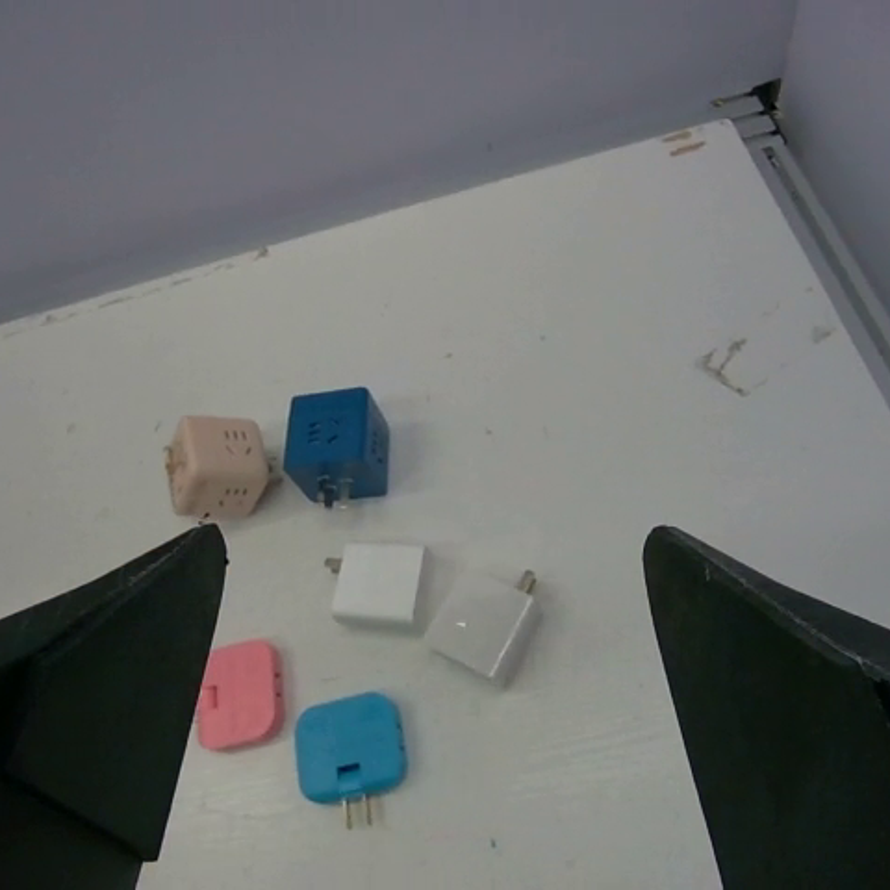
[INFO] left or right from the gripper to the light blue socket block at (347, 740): left
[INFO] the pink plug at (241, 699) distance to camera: 47 centimeters
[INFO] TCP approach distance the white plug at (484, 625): 12 centimeters
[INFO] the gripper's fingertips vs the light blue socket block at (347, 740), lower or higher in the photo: higher
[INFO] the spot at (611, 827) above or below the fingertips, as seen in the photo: below
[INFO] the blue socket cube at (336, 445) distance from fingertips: 35 centimeters
